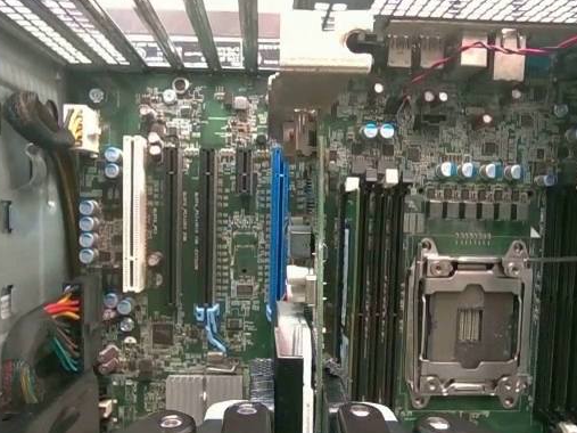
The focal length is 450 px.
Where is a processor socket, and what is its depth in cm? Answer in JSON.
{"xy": [469, 303], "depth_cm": 26.6}
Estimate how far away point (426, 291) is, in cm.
26.1
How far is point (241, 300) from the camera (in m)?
0.264
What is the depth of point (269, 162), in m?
0.259
